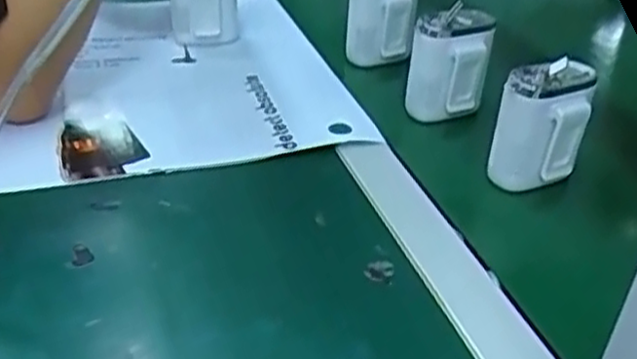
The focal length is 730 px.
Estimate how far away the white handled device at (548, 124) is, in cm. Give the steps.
Edge pixels: (560, 58), (531, 190)
Physical size ≈ 9.6 cm
Apparent size = √((560 − 531)² + (190 − 58)²) = 135 px
Depth = focal length × physical size ÷ apparent size = 730 × 9.6 ÷ 135 = 51.9 cm
